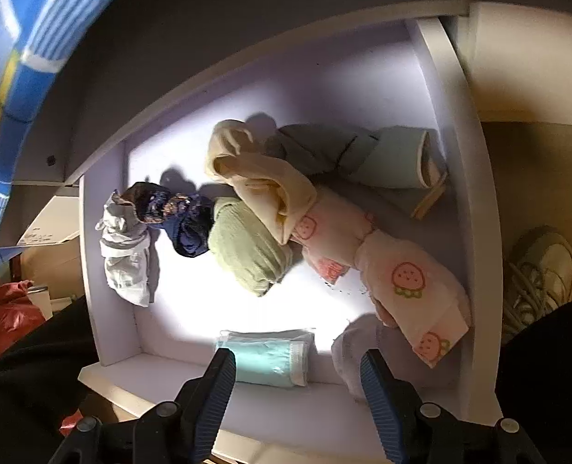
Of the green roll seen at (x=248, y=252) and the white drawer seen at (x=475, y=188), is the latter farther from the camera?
No.
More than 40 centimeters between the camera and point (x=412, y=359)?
No.
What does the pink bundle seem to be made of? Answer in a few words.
Soft fabric
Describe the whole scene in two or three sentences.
An open white drawer holds several loosely rolled or folded cloth bundles in colours such as pink, tan, green, teal, grey and navy. Dark gripper fingers reach in from the bottom edge. A laced shoe is partly visible at the right, outside the drawer.
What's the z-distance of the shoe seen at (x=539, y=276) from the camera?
About 21.3 centimeters.
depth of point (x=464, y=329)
It's about 12.1 centimeters away.
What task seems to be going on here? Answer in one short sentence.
The gripper seems to be putting away or taking out bundled cloth items in an open drawer.
